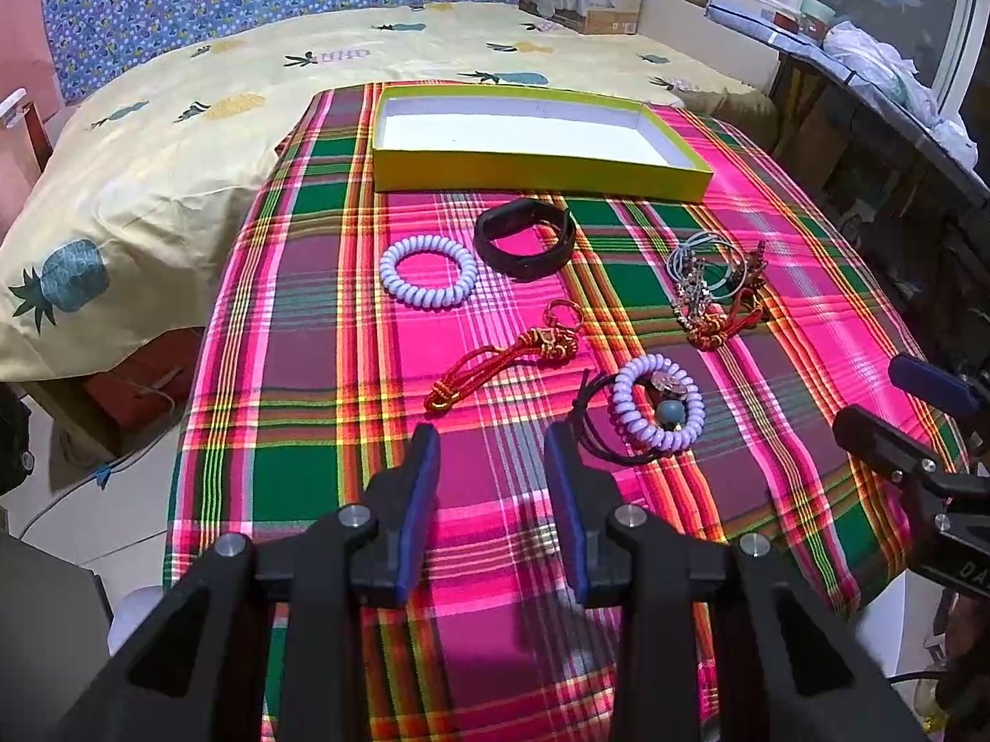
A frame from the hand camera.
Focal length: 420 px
From this photo, how wide is the black wristband at (509, 218)?
a: 9.3 cm b: 6.0 cm c: 3.8 cm
Answer: b
Quick check: how far is the pineapple bedsheet at (139, 194) from the yellow box at (436, 135)?
a: 16.0 cm b: 10.2 cm c: 25.0 cm d: 39.2 cm
Answer: d
In this picture, how far from the camera is the yellow box at (436, 135)?
a: 57.5 cm b: 34.8 cm
Answer: b
In this picture, how far from the camera is the plaid cloth at (315, 379)?
a: 36.1 cm b: 18.3 cm
Answer: b
